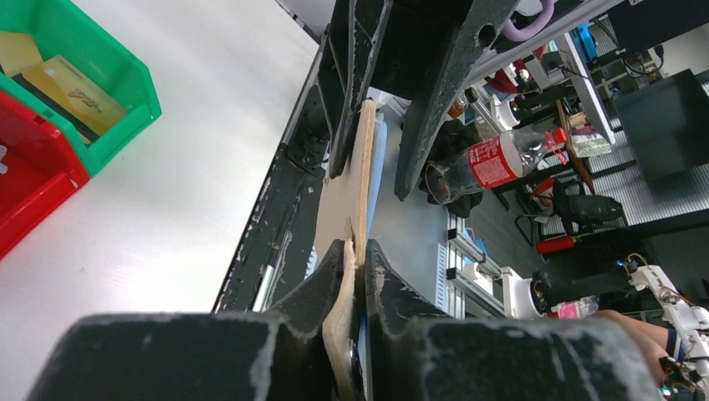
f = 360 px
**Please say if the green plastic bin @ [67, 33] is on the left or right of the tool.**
Left, as far as I can tell.

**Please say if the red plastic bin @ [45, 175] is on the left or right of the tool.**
Left, as far as I can tell.

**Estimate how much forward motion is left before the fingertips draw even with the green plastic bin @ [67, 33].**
The green plastic bin @ [67, 33] is 298 mm ahead.

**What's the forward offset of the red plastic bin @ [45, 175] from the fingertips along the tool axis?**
About 168 mm, forward only.

